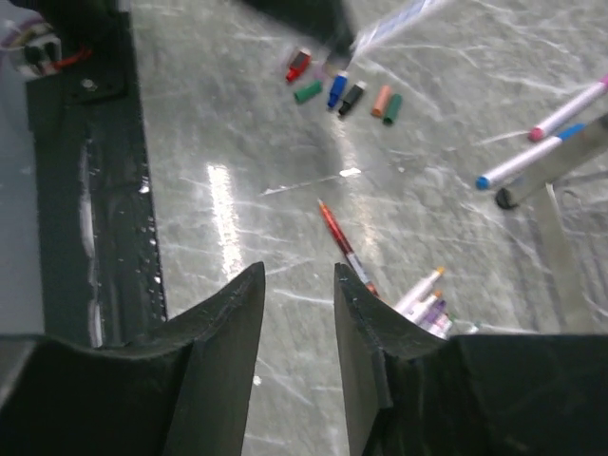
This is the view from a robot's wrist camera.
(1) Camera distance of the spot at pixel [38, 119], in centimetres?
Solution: 41.1
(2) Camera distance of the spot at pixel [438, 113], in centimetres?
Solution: 39.0
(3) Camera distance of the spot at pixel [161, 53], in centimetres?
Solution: 42.9
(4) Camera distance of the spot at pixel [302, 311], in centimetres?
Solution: 34.9
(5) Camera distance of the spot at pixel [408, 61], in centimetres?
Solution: 40.7
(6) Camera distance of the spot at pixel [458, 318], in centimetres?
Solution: 33.9
